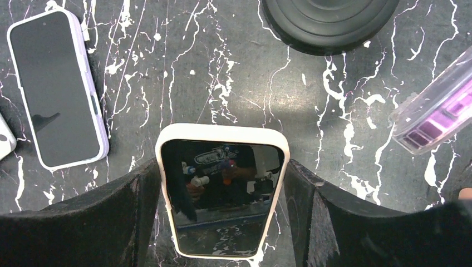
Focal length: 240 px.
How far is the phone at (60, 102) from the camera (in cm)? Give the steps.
True size: about 15.2 cm
Edge pixels: (39, 14), (75, 165)
Apparent size = sqrt((75 - 39)^2 + (165 - 14)^2) = 155 px
Distance = focal length * true size / apparent size = 240 * 15.2 / 155 = 23.5 cm
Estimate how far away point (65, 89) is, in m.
0.235
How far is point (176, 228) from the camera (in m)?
0.165
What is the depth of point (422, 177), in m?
0.205
